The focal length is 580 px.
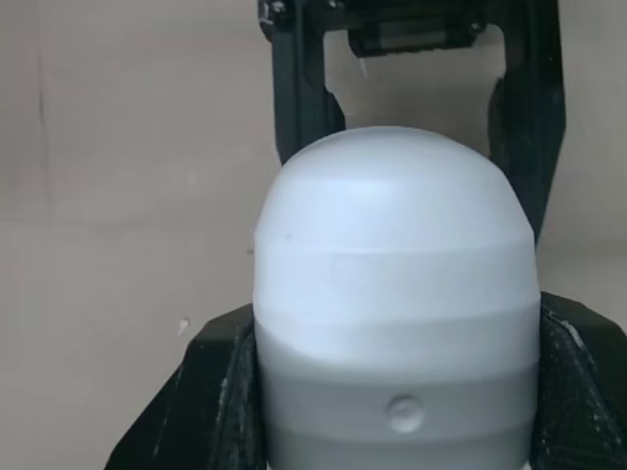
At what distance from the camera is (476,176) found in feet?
0.267

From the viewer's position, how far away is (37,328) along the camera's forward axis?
214 mm

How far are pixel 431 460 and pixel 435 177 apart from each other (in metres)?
0.038

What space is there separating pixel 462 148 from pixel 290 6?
75 mm

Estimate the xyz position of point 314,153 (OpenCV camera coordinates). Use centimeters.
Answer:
(0.0, -1.2, 8.7)

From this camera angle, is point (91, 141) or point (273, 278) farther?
point (91, 141)

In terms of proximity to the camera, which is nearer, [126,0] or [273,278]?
[273,278]

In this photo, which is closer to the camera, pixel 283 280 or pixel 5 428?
pixel 283 280

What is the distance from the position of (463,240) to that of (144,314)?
0.160m

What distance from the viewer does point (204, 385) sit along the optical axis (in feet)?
0.230

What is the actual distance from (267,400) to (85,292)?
0.152 m

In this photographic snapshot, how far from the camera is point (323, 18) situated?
0.147m

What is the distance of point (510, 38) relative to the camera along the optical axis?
14.5cm

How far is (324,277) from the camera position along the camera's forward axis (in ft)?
0.247

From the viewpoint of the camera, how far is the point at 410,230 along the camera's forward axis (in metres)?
0.074

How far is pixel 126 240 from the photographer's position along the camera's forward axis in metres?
0.212

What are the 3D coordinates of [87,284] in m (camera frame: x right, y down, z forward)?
(-0.082, 0.018, 0.213)

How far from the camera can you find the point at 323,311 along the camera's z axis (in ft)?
0.244

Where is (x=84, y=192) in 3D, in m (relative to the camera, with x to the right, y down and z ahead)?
(-0.083, -0.015, 0.214)

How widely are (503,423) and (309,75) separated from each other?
9.7cm
